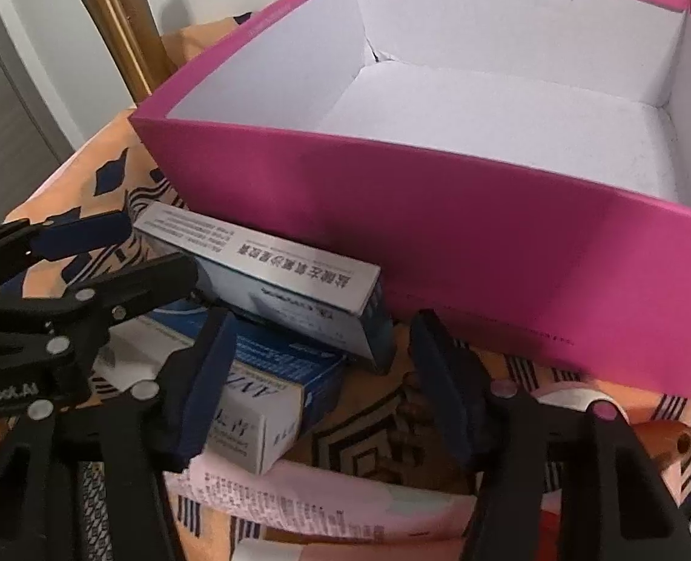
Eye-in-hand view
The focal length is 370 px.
Distance between the open pink box at <515, 254> and the tape roll at <571, 398> please
[m] Just the number. 0.057
Guess how far the gold tumbler at <123, 24> is from the lens. [m] Just the number. 0.300
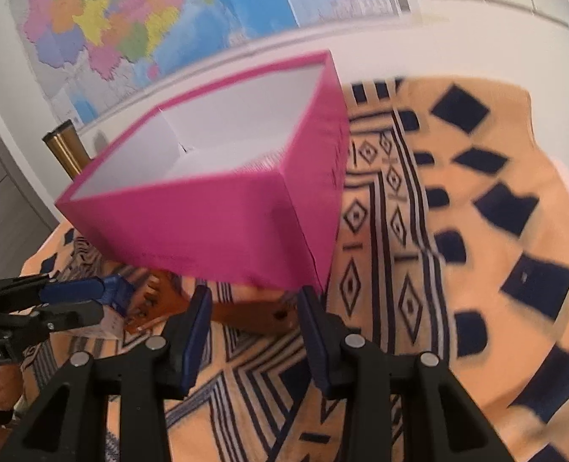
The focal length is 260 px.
Distance between the surface at <285, 285> and the orange patterned cloth at <475, 258> please
[m] Just the number. 0.141
Guess how far the wall map at <178, 17> is from the lens. [m] Just the number. 0.276
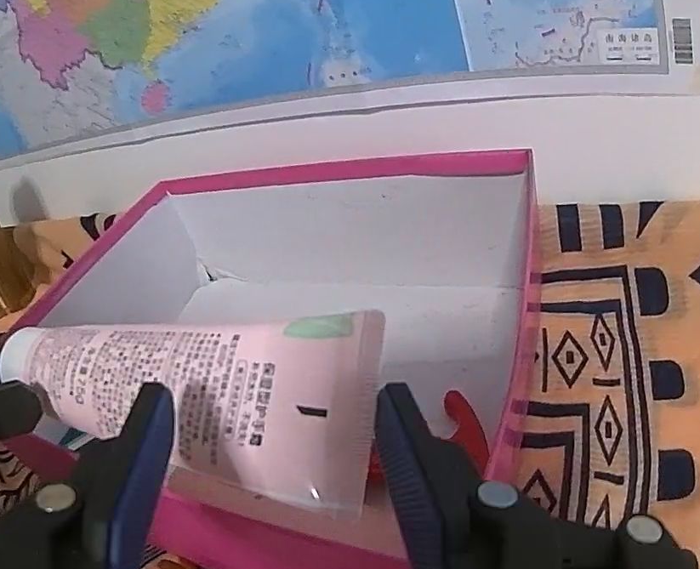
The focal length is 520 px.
Distance between the surface at <89, 417> and the surface at <437, 184> please
[m] Just the number. 0.245
Guess how far the surface at <579, 486> is from the lens. [m] Just the number. 0.232
